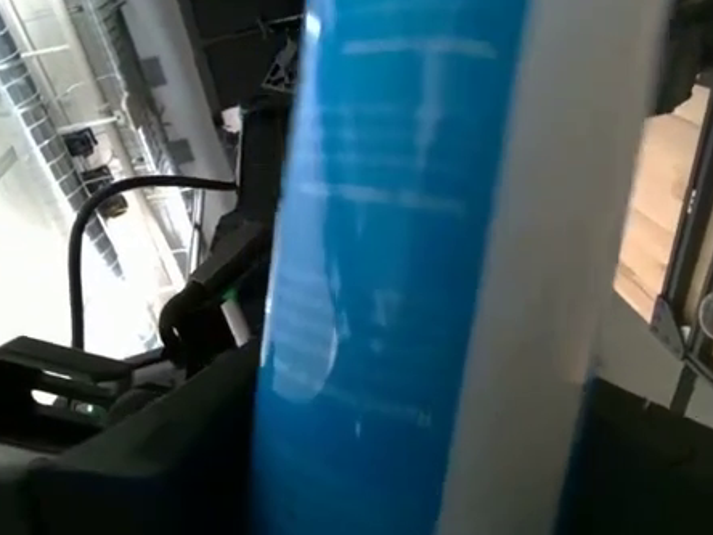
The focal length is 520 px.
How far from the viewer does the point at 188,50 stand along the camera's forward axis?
4.148 m

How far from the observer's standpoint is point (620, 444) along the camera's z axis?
0.219 feet

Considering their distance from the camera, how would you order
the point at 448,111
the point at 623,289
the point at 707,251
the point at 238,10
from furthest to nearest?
1. the point at 238,10
2. the point at 623,289
3. the point at 707,251
4. the point at 448,111

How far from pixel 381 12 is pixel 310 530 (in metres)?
0.060

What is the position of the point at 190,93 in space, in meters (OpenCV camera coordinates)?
(-1.407, -1.464, 4.354)

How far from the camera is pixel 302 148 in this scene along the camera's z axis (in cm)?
6.4

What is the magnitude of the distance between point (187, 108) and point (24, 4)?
1.402 meters

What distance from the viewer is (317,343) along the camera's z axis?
61mm

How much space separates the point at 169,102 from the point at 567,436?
4.851 m

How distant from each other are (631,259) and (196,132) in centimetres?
438.8

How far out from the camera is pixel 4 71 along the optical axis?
302.3 centimetres

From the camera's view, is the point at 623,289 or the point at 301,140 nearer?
the point at 301,140

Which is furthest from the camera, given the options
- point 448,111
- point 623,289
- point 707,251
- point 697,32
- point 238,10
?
point 238,10

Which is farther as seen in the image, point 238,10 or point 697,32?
point 238,10

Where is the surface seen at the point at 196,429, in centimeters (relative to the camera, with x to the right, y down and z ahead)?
(-2.1, 2.1, 6.7)

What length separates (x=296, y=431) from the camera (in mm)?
64

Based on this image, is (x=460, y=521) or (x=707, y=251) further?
(x=707, y=251)

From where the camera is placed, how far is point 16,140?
319.1cm

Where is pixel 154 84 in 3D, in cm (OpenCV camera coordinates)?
(-169.3, -153.4, 430.7)

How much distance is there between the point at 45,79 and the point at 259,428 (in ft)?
13.674

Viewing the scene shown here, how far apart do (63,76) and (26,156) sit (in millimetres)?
702

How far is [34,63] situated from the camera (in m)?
3.329

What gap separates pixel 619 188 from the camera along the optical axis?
2.27 inches
